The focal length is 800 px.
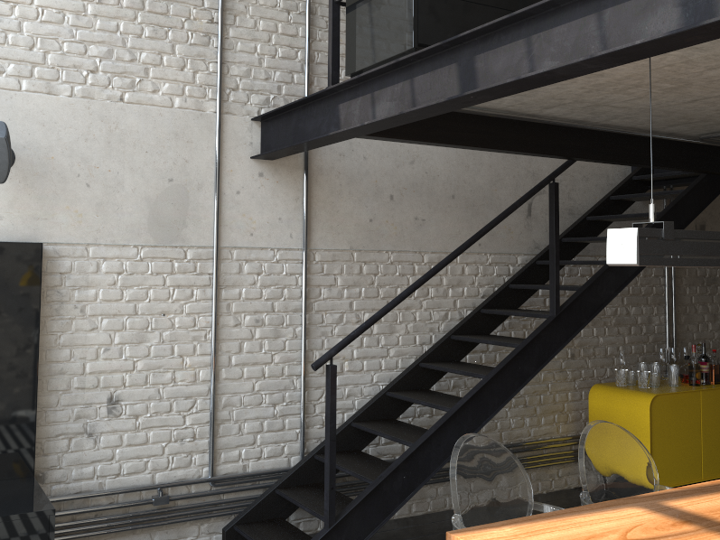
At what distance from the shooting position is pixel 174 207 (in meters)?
4.50

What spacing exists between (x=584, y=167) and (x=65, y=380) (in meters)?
4.02

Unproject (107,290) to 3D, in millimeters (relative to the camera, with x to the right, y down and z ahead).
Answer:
(-1365, 108, 4319)

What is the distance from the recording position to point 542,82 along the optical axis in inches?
108

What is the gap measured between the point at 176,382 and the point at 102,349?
1.52ft

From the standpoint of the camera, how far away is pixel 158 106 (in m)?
4.46

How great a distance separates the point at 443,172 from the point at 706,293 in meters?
2.90

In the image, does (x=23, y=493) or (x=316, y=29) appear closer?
(x=23, y=493)

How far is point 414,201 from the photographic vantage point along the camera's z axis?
533 cm

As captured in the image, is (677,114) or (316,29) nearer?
(677,114)

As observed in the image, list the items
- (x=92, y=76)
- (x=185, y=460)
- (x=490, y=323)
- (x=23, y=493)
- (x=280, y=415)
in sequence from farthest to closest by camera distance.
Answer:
(x=490, y=323) → (x=280, y=415) → (x=185, y=460) → (x=92, y=76) → (x=23, y=493)

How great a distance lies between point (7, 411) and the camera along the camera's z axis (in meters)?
4.00

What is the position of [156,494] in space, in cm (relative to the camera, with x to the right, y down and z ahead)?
(-112, 123, 447)

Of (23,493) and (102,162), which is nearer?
(23,493)

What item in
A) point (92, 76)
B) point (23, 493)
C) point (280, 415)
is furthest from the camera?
point (280, 415)

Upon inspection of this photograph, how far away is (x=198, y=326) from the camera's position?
4.59 metres

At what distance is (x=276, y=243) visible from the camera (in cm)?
482

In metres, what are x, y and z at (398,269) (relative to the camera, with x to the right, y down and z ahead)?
(0.25, -0.01, 5.27)

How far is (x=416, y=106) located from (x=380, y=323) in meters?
2.15

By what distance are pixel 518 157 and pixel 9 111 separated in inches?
135

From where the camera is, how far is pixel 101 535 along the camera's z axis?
433cm

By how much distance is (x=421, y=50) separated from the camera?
3.19 m

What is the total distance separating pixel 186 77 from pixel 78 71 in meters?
0.60
